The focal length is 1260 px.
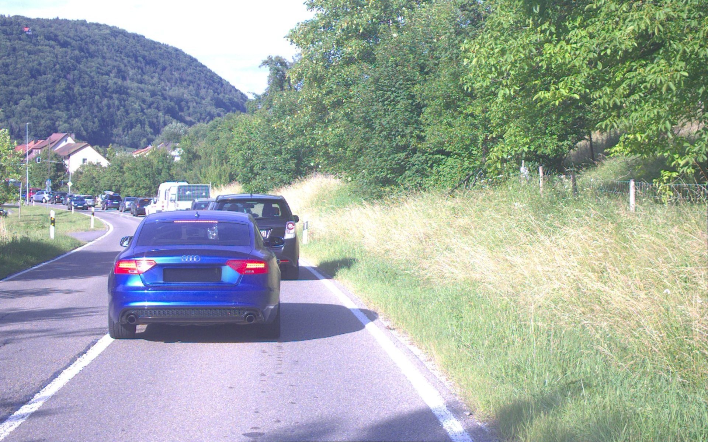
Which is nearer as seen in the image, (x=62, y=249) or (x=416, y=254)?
(x=416, y=254)

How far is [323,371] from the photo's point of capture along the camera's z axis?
11.2 metres

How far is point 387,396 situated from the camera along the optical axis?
385 inches

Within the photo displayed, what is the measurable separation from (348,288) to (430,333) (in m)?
8.31

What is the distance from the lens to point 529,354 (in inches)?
431

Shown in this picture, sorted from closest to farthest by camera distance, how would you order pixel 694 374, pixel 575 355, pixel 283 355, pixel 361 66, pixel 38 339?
pixel 694 374
pixel 575 355
pixel 283 355
pixel 38 339
pixel 361 66

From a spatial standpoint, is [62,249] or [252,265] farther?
[62,249]

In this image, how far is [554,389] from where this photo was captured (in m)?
9.56

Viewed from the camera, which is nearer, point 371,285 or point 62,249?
point 371,285

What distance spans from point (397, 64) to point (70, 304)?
95.9 feet

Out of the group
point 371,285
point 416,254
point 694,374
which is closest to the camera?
point 694,374

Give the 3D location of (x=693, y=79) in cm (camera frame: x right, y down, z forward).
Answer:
(486, -193, 1795)

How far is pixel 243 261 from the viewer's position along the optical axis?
41.7 ft

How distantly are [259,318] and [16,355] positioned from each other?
240 centimetres

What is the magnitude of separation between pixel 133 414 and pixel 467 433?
94.0 inches

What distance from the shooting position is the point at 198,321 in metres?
12.5

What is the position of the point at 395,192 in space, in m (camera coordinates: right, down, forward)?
(1.43, -0.79, 41.72)

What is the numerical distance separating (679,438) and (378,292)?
39.5 ft

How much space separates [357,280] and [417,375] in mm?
11758

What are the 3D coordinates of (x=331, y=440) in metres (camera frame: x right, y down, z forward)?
(-0.13, 1.42, 8.04)

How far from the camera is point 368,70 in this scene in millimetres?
53252

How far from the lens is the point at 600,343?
10986 mm

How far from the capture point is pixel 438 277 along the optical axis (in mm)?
21699
